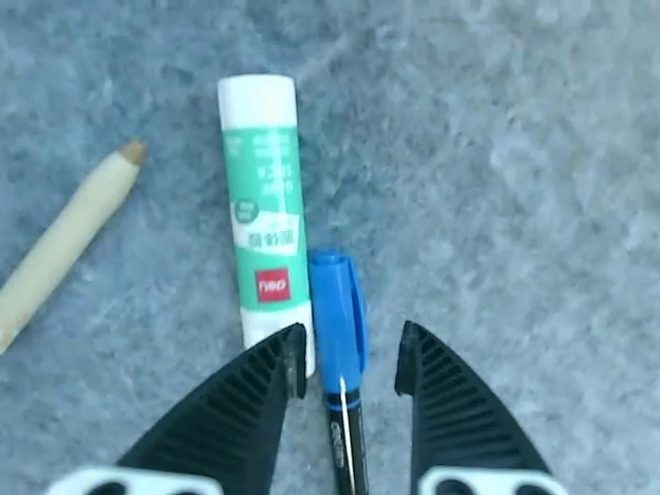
Q: What's the distance between the green-and-white glue stick at x=264, y=227 and the blue pen at x=338, y=309, in centimeters?
A: About 3.2 centimeters.
Q: How much distance lies between the spot at x=74, y=177 and the spot at x=582, y=26, point to point, in centimeters?
A: About 14.6 centimeters.
Q: The blue pen at x=338, y=309 is how far from the camera, in centimeters?
A: About 13.0 centimeters.
